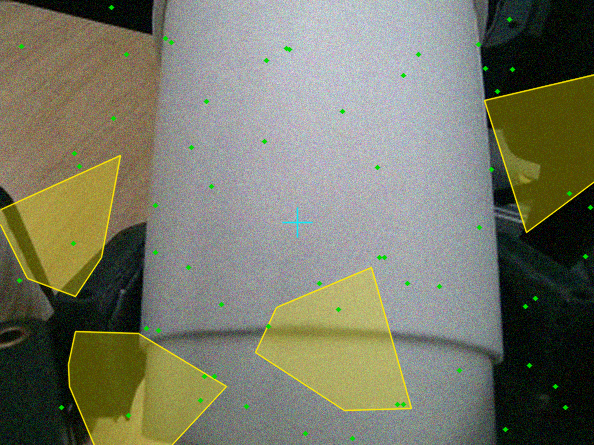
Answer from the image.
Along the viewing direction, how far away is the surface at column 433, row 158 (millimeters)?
67
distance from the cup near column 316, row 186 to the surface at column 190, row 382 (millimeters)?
36
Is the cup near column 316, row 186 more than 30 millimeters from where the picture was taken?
yes
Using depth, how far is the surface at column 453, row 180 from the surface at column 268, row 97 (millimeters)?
33
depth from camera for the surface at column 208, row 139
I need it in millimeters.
66
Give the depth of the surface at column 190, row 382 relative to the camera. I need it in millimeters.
60
